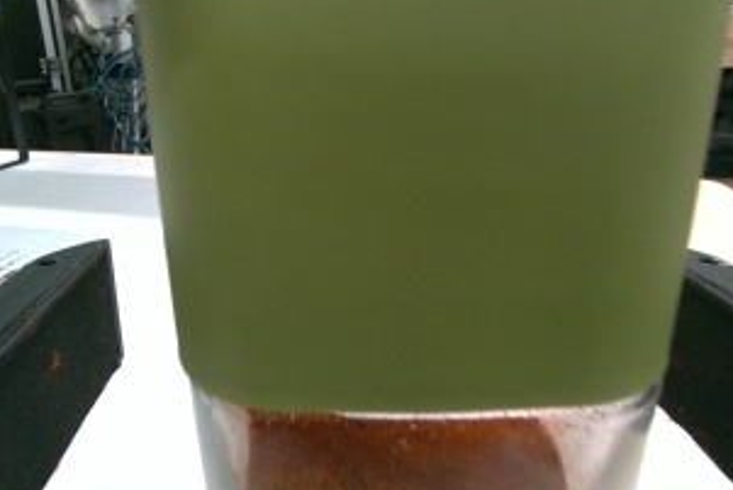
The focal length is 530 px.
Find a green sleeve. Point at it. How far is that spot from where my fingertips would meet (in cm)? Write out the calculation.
Where the fingertips would meet: pixel (360, 259), depth ≈ 11.2 cm
Green sleeve: pixel (437, 157), depth ≈ 4.0 cm
Forward = object depth − fingertip depth = 4.0 − 11.2 = -7.2 cm
Right of the fingertips ≈ 0.0 cm
Down from the fingertips ≈ -1.2 cm
Total distance = √(forward² + right² + down²) = √((-7.2)² + 0.0² + (-1.2)²) = 7.3 cm
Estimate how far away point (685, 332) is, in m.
0.078
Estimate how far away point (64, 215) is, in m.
0.361
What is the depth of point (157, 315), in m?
0.226
